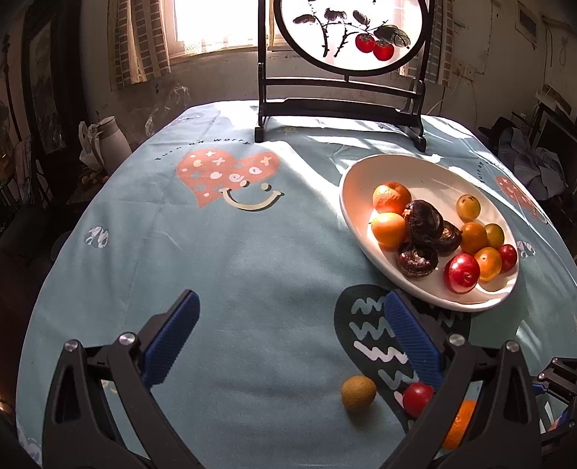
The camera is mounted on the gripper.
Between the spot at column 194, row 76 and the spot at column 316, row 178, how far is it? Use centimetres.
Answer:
About 97 centimetres.
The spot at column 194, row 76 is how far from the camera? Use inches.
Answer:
33 inches or so.
